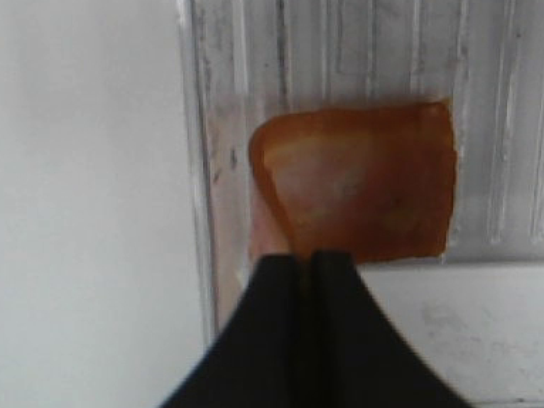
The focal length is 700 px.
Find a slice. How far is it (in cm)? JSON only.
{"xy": [358, 182], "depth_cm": 17.5}
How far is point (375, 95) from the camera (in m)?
0.173
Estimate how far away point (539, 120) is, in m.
0.176
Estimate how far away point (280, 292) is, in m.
0.101
